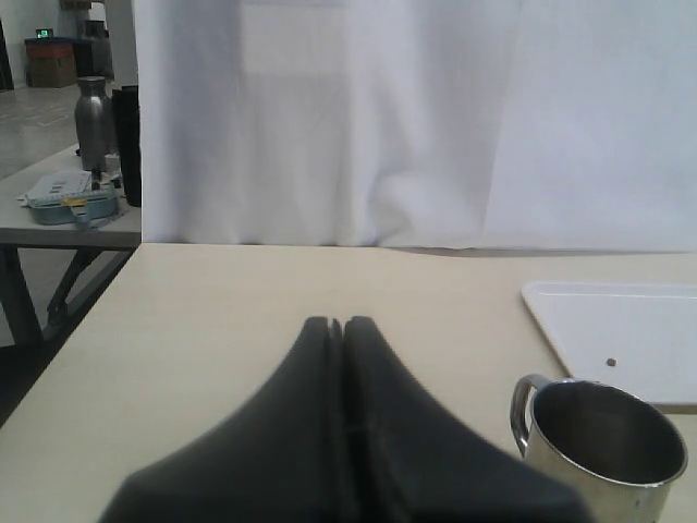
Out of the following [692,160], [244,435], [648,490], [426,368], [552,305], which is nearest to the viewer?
[244,435]

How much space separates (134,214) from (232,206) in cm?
24.1

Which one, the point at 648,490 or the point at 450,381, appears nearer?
the point at 648,490

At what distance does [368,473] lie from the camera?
0.063 metres

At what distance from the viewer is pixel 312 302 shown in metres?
0.598

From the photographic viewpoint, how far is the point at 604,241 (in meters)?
0.725

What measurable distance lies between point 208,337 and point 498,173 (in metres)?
0.399

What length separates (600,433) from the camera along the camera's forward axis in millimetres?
326

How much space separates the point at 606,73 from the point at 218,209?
50.1 centimetres

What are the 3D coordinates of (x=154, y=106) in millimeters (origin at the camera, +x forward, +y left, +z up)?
(649, 232, 157)

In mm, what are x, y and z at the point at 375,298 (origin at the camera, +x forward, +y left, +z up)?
(608, -32, -69)

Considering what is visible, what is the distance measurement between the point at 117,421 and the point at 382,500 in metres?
0.436

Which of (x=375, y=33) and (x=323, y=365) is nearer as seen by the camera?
(x=323, y=365)

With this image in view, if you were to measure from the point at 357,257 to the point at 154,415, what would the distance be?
1.103 ft

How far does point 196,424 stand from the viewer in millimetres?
427

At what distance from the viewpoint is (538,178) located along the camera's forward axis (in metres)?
0.680

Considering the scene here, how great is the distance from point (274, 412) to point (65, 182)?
1038mm

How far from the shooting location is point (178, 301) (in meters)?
0.595

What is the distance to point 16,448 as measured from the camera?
401mm

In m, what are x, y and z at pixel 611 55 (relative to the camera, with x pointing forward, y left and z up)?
(0.619, -0.302, 0.208)

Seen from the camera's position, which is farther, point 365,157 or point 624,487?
point 365,157

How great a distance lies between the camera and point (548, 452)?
0.296 m

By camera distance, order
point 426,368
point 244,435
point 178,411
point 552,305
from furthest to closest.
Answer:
point 552,305 > point 426,368 > point 178,411 > point 244,435
